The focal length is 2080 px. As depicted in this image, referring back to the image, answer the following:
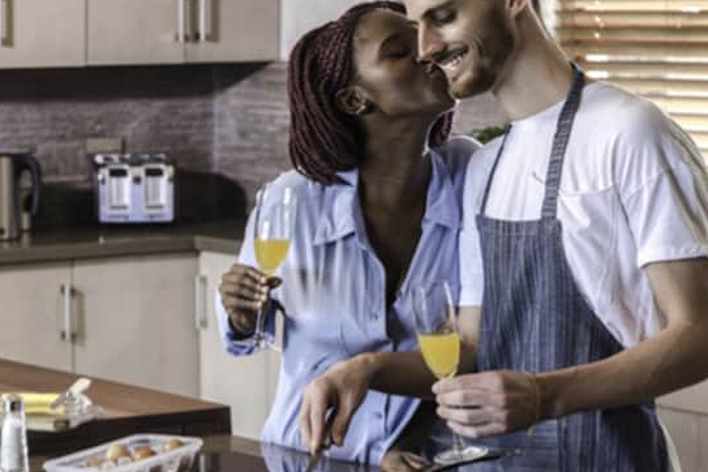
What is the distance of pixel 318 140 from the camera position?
3.72m

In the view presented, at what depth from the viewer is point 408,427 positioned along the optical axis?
11.8 ft

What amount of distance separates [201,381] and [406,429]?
3475 mm

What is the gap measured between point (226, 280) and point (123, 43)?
11.9ft

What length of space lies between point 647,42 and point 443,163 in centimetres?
251

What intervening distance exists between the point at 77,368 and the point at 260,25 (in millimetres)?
1514

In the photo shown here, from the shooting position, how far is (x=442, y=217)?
12.0 ft

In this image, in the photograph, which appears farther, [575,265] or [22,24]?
[22,24]

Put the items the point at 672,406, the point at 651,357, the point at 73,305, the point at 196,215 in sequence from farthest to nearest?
the point at 196,215, the point at 73,305, the point at 672,406, the point at 651,357

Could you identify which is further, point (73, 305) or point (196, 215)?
point (196, 215)

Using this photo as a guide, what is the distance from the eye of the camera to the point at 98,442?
3.52 meters

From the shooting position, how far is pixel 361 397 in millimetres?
3217

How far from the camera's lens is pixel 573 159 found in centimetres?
316

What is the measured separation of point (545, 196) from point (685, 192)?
0.78 ft

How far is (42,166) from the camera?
7349mm

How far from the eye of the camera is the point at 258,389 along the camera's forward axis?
6715 mm

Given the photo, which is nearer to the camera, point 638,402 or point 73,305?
point 638,402

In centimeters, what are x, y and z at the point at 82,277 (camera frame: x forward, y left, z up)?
(659, 86, -13)

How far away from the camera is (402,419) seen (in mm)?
3580

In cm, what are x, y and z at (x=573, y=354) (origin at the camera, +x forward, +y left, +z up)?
(317, -33, -18)

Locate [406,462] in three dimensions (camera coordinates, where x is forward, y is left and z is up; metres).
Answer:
(3.21, -0.08, -0.35)

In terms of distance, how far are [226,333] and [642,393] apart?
2.88ft

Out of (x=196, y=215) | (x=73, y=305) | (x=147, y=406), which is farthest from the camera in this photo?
(x=196, y=215)
